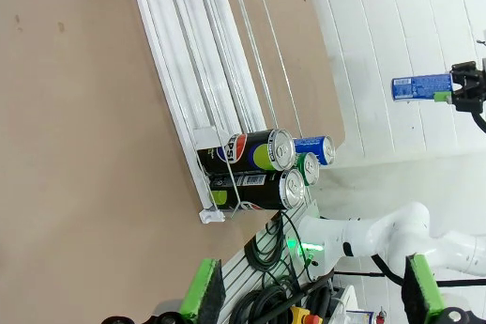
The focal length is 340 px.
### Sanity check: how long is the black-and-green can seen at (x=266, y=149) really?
~13.9 cm

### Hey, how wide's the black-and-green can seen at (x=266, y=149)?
~5.1 cm

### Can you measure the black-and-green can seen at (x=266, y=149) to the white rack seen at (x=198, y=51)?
~21.7 cm

